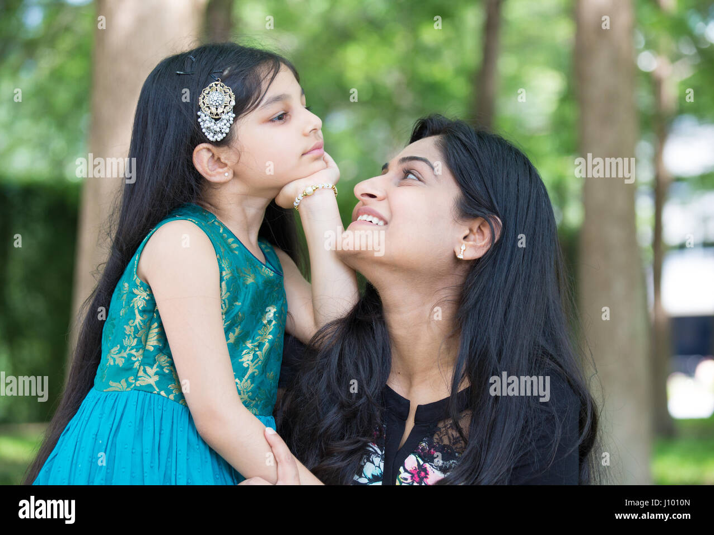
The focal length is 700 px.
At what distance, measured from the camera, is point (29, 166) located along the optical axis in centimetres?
1092

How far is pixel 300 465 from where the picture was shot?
2329 millimetres

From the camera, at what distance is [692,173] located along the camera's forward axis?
12.2 metres

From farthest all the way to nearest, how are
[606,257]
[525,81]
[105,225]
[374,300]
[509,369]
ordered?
[525,81] > [606,257] > [105,225] > [374,300] > [509,369]

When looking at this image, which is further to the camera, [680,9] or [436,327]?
[680,9]

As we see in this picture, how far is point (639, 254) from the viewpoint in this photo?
19.7ft

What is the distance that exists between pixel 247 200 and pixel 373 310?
0.72 m

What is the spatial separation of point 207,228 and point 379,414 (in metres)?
0.98

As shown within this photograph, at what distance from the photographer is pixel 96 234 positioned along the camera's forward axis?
12.9ft

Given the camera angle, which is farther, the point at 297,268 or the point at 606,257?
the point at 606,257

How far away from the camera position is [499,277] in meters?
2.66

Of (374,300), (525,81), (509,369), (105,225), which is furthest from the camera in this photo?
(525,81)

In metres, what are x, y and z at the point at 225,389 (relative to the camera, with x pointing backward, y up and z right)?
(-2.21, -0.39, -0.42)

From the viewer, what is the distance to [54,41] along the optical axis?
7.69m

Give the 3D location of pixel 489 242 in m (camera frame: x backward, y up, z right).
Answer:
(-2.66, 0.10, 0.51)

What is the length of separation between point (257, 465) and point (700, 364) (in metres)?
23.4

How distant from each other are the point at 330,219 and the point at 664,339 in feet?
34.2

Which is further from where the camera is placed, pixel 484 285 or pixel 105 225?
pixel 105 225

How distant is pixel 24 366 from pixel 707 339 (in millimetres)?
29023

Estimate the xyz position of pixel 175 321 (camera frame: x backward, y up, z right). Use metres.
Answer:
(-2.24, -0.17, -0.59)

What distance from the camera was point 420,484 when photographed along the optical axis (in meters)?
2.44

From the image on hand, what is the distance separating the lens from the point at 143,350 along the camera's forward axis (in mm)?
2390

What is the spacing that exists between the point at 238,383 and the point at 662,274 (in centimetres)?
1001
